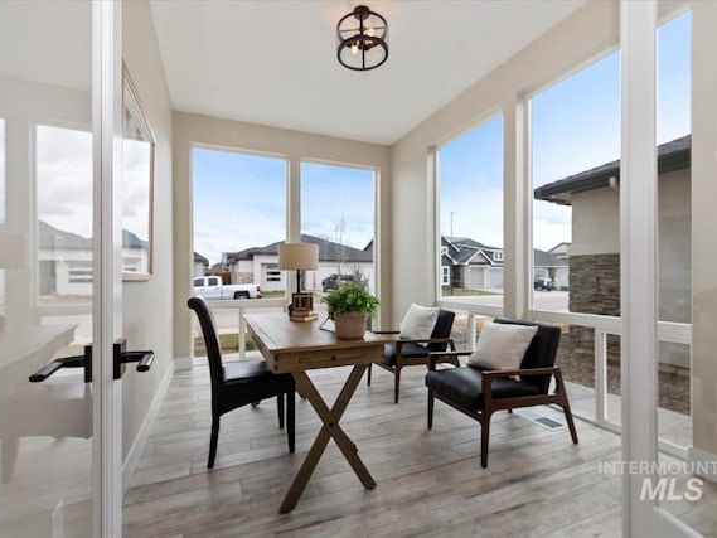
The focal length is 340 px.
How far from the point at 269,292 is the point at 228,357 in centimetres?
100

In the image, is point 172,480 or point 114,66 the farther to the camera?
point 172,480

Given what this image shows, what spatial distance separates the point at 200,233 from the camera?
439 cm

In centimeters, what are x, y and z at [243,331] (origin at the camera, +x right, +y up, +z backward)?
(-156, -86, -458)

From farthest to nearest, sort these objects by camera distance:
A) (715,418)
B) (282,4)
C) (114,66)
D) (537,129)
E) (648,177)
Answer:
(537,129), (282,4), (715,418), (648,177), (114,66)

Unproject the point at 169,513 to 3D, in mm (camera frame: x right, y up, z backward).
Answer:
(-945, -1221, -1678)

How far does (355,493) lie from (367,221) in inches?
157

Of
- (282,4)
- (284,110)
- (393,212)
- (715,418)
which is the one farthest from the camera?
(393,212)

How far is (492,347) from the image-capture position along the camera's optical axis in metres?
2.62

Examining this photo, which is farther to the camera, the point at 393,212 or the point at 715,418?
the point at 393,212

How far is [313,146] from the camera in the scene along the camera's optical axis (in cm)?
485

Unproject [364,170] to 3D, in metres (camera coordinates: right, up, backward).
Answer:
(0.09, 1.52, -5.29)

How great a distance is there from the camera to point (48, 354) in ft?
2.58

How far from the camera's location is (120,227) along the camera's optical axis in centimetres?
104

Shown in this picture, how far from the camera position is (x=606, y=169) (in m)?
2.65

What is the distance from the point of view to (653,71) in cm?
120

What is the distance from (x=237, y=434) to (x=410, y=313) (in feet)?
6.88

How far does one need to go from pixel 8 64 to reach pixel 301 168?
169 inches

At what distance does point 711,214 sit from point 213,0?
3.38m

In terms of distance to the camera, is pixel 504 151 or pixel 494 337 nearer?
pixel 494 337

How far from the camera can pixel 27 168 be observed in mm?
705

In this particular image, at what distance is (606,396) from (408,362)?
153cm

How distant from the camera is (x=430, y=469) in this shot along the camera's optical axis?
2087 millimetres
